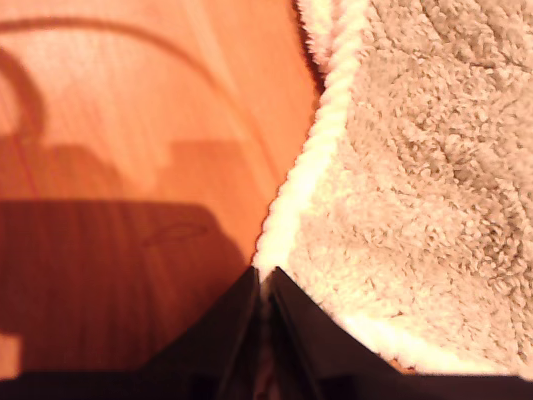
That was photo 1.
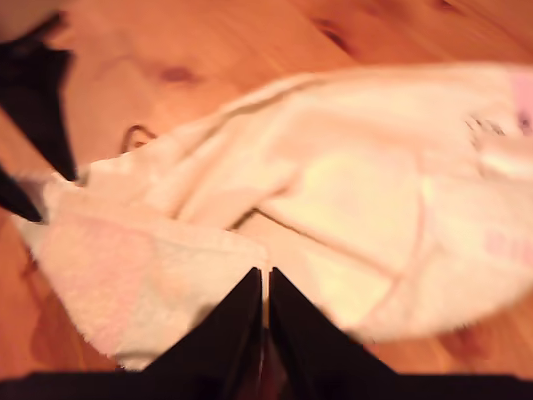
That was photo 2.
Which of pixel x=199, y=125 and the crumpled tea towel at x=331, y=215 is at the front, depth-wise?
the crumpled tea towel at x=331, y=215
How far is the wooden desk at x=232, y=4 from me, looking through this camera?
40.1 centimeters
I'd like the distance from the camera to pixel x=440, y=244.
27.6 centimeters
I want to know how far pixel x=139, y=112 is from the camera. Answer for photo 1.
14.5 centimeters
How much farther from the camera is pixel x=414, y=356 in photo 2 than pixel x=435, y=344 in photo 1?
11.2 centimeters
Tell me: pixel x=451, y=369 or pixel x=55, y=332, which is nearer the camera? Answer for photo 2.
pixel x=451, y=369
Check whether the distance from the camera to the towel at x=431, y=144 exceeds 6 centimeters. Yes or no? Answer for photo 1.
yes
